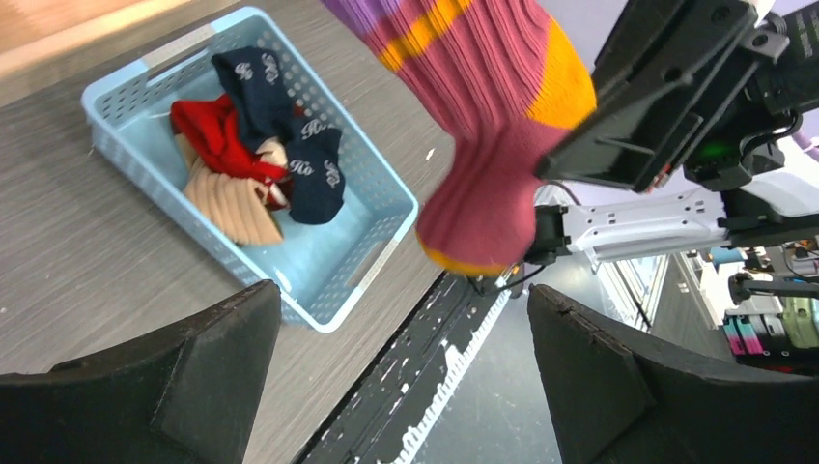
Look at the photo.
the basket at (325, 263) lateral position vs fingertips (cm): left by 10.1
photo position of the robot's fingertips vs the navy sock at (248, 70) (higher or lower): lower
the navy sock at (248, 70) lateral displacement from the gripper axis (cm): left by 15.1
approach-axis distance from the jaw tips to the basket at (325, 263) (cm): 22.5
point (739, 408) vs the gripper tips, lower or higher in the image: lower
